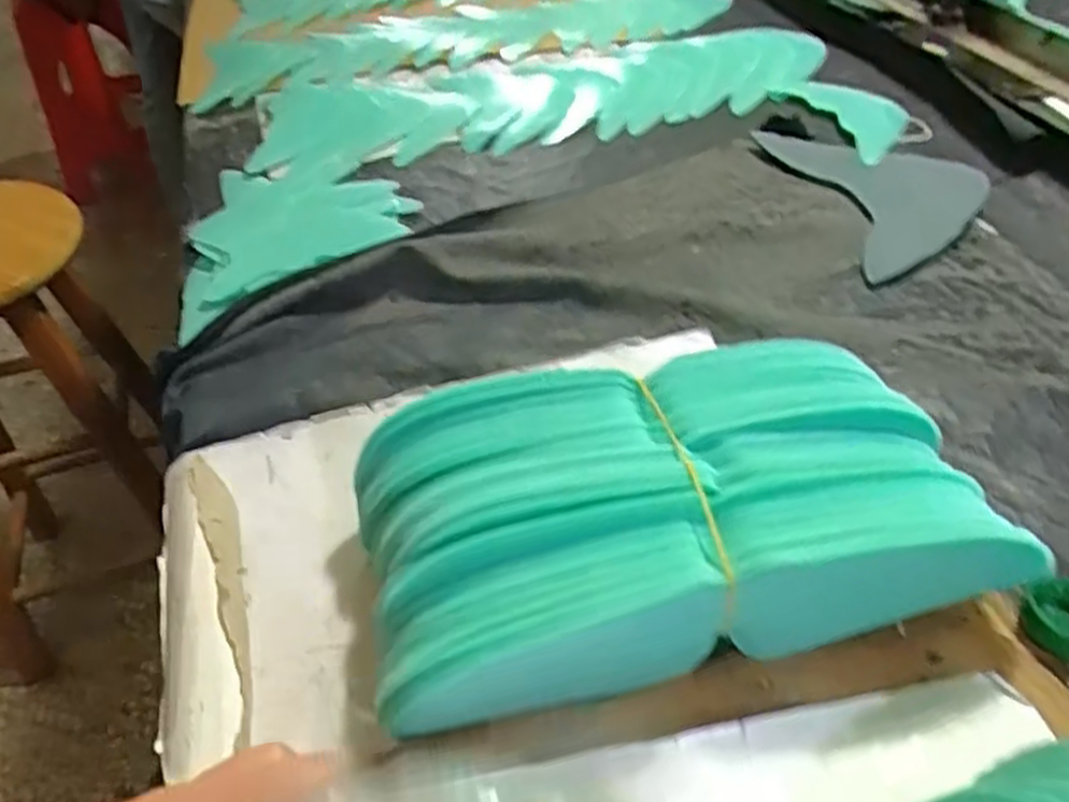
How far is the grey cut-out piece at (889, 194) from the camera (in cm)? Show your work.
Edges: (756, 144), (988, 180)
Physical size ≈ 15.7 cm
Apparent size = √((988 - 756)² + (180 - 144)²) = 235 px
Focal length ≈ 820 px
Depth = focal length × physical size / apparent size = 820 × 15.7 / 235 = 54.8 cm
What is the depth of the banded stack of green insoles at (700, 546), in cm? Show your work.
Edges: (376, 697), (1051, 550)
Physical size ≈ 27.2 cm
Apparent size = √((1051 - 376)² + (697 - 550)²) = 691 px
Depth = focal length × physical size / apparent size = 820 × 27.2 / 691 = 32.3 cm
